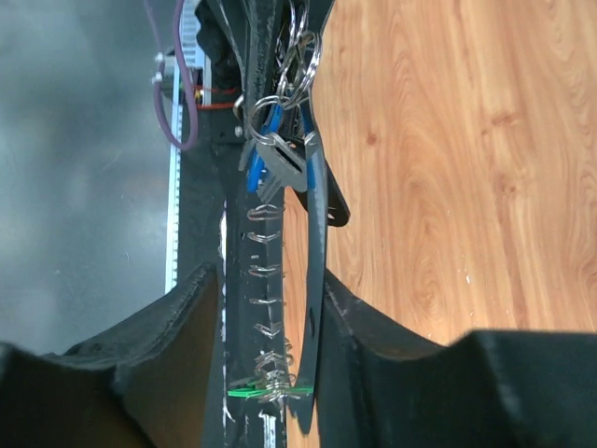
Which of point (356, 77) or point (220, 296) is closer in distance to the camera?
point (220, 296)

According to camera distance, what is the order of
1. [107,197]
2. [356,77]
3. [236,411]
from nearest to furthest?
[236,411] → [107,197] → [356,77]

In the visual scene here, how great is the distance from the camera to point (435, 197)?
491mm

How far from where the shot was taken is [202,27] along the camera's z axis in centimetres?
39.0

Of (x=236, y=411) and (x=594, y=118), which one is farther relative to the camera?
(x=594, y=118)

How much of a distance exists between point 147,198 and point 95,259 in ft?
0.301

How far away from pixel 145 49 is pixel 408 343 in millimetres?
544

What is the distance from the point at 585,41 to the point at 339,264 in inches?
17.53

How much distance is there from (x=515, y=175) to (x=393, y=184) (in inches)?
5.87

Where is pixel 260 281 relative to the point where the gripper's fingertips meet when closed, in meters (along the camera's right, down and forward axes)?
(-0.023, 0.047, 0.302)

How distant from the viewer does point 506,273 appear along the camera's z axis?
1.565 feet

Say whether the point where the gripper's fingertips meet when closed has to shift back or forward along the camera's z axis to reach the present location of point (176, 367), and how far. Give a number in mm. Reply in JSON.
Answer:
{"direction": "back", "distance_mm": 68}

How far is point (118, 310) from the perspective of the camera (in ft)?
1.409

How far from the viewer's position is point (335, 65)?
0.522 metres

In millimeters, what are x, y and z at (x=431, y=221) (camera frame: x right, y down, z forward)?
(154, -3, 484)

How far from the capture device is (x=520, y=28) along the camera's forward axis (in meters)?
0.555

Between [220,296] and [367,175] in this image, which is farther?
[367,175]

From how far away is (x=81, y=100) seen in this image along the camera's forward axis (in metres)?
0.483

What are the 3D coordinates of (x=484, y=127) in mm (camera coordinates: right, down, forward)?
(229, -120, 517)

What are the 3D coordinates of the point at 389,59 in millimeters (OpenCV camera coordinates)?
(117, -214, 530)

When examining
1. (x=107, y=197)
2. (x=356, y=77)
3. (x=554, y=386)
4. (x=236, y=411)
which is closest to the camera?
(x=554, y=386)

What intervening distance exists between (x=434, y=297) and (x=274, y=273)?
181 millimetres

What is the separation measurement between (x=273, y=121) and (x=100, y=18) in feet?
1.689

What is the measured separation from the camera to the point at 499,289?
0.472 meters

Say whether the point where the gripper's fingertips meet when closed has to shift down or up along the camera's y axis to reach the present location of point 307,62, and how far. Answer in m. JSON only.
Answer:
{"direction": "up", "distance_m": 0.072}

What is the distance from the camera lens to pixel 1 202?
44.6 cm

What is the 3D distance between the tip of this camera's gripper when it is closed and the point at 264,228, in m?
0.318
